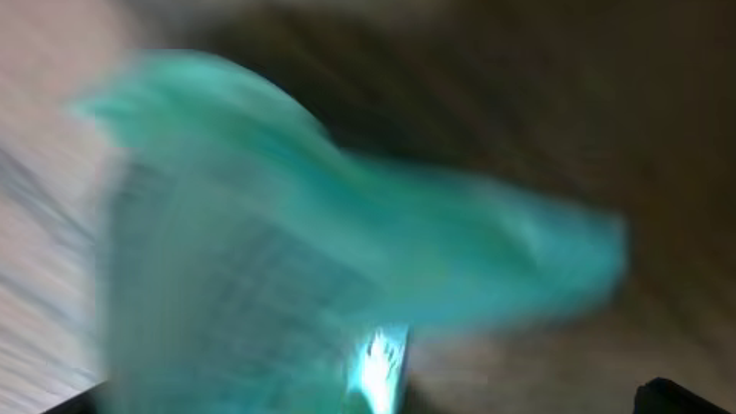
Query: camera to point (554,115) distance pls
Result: Approximately 9.4 cm.
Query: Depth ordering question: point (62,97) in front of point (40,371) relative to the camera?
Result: Yes.
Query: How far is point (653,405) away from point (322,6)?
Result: Approximately 9.3 cm.
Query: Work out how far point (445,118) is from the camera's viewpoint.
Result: Approximately 9.6 cm.
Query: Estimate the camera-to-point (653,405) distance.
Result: Approximately 8.6 cm.
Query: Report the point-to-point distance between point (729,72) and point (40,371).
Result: Approximately 16.3 cm.
